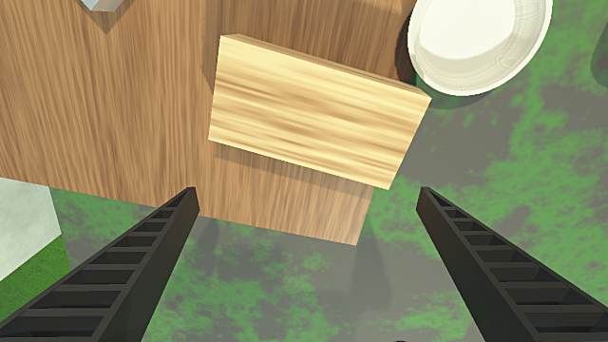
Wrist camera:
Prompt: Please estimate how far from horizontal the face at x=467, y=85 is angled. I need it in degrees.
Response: 64

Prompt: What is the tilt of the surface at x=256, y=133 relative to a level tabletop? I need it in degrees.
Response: 0

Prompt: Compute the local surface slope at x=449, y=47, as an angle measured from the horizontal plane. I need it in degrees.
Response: 0

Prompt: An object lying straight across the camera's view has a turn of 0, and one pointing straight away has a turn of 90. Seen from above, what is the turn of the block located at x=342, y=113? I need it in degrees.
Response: 15

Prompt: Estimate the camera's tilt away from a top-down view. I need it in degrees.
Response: 27

